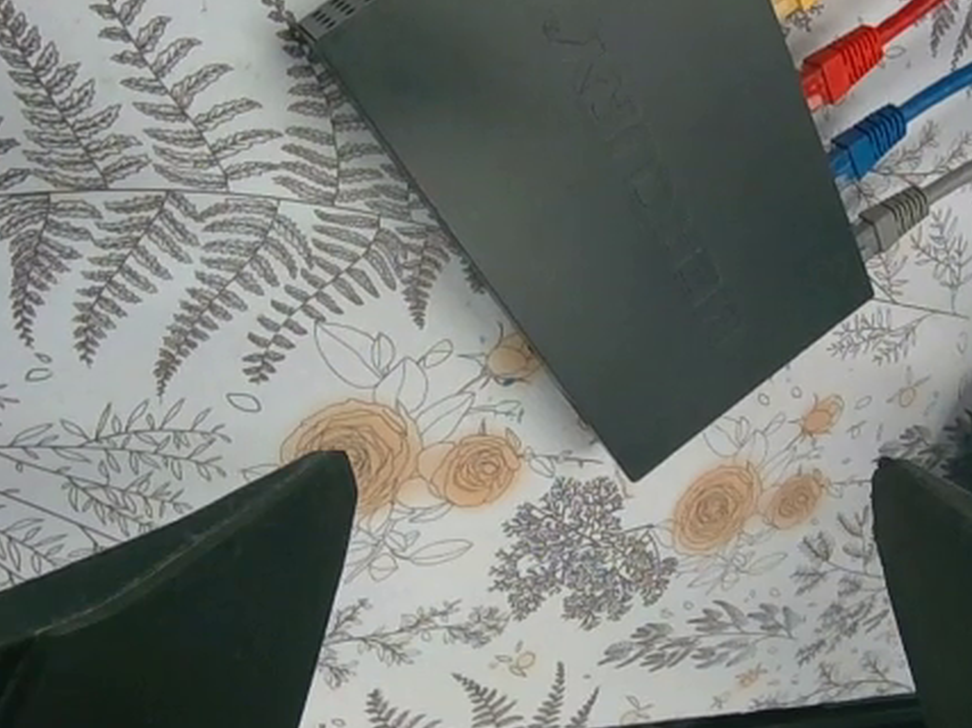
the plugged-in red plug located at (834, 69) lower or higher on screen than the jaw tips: higher
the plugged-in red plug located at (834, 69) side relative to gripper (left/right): right
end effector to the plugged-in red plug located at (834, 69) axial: 14.3 cm
